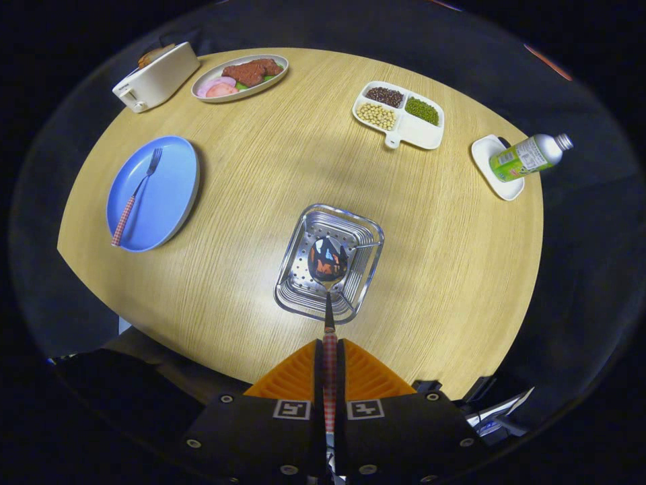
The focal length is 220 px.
Prompt: How far off is the surface at (484, 241) from whoever took this picture? (Unit: mm) A rough figure will do. Answer in JSON.
Response: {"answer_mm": 282}

Prompt: Please give distance of the surface at (170, 150) from the surface at (149, 187). (Unit: mm) A rough figure will do. Answer in JSON.
Response: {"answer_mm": 77}

Prompt: Taking 120 millimetres as the threshold, is the surface at (149, 187) beyond it from the camera? Answer in JSON.
Response: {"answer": true}

Prompt: Let me check the distance from the surface at (142, 264) to the surface at (225, 368). (Unit: mm) A rough figure will do. Answer in JSON.
Response: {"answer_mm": 234}

Prompt: What's the depth to the surface at (349, 374)? (Unit: mm) A rough figure will do. Answer in JSON.
Response: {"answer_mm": 91}

Prompt: How far is the surface at (321, 176) located from the surface at (484, 241)? (Unit: mm) A rough figure will do. Answer in JSON.
Response: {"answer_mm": 275}

Prompt: What is the distance between the camera and the surface at (225, 368)? (Unit: mm) A rough figure will do. Answer in JSON.
Response: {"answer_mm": 263}

Prompt: i need the depth for the surface at (321, 176)
(Unit: mm) A rough figure will do. Answer in JSON.
Response: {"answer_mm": 289}

